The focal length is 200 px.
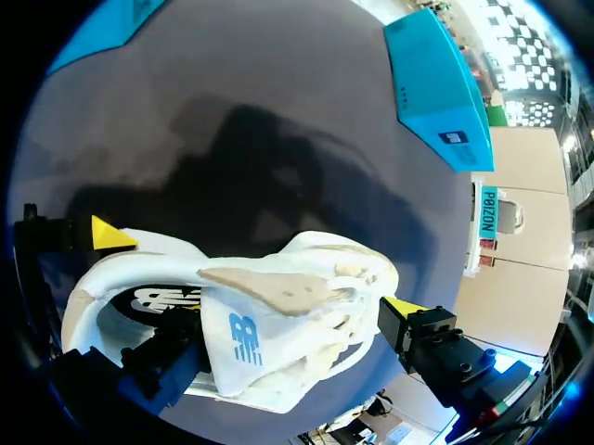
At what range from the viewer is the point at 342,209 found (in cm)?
22.2

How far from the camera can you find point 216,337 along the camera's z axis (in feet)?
0.216

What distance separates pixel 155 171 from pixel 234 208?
7.8cm

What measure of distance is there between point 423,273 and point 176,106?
1.623 ft

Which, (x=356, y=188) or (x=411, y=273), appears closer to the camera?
(x=356, y=188)

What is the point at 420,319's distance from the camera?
65mm

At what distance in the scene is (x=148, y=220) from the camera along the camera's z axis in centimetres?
11.7

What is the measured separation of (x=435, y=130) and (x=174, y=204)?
39.5 centimetres

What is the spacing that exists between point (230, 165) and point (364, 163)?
16.3 centimetres

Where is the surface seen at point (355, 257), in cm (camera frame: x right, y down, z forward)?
(3.6, 2.4, 15.3)

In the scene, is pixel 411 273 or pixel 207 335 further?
pixel 411 273

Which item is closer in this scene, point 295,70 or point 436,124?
point 295,70

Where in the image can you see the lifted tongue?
[279, 320]

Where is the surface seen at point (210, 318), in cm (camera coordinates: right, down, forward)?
(-4.2, 3.8, 6.9)

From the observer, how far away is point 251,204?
0.165 metres

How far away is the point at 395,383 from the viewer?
1.748 m

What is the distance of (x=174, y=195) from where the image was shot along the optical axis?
128mm

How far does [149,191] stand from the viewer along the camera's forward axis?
0.378 feet
